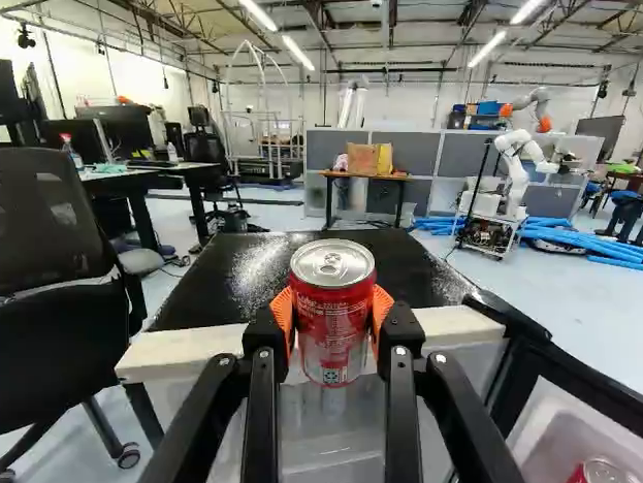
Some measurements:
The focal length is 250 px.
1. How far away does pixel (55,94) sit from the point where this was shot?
5.32 metres
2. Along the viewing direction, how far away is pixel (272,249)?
0.50 metres
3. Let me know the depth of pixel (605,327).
1.44 metres
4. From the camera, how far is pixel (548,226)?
2.90 metres
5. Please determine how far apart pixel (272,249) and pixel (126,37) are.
8.87 metres
